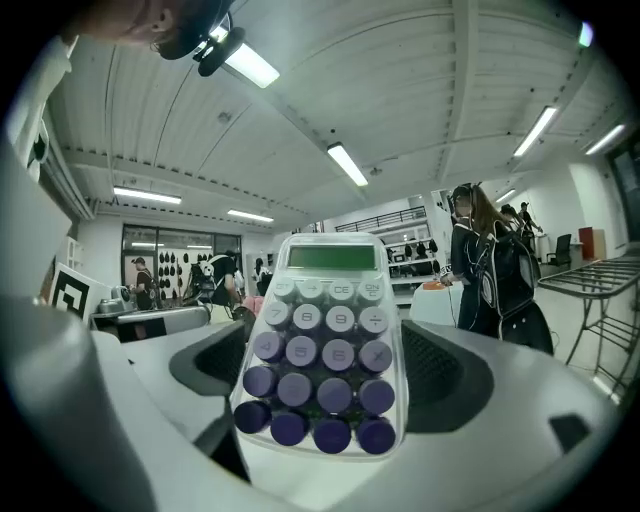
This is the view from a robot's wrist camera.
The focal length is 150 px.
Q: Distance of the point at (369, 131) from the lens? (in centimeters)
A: 174.4 cm
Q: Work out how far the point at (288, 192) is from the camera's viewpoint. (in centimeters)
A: 330.2 cm
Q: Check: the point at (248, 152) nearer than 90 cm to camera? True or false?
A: false
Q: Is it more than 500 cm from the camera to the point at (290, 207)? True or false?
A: false
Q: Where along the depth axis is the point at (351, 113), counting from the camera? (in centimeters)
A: 144.7 cm
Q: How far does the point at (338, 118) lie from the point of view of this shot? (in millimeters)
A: 1520 mm
